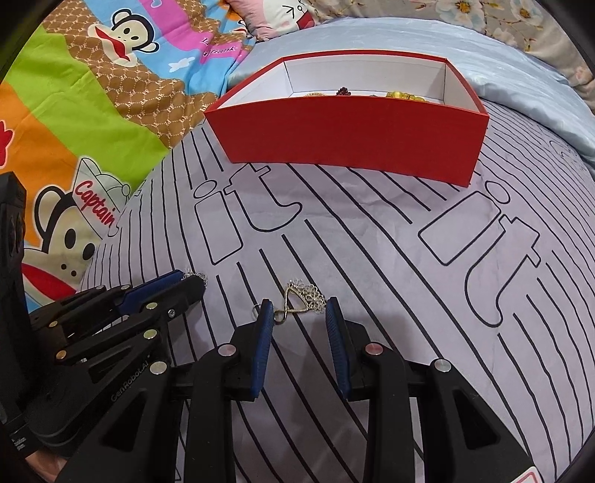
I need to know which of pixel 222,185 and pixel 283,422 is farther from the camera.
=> pixel 222,185
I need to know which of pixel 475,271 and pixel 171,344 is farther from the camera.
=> pixel 171,344
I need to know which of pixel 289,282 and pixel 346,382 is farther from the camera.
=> pixel 289,282
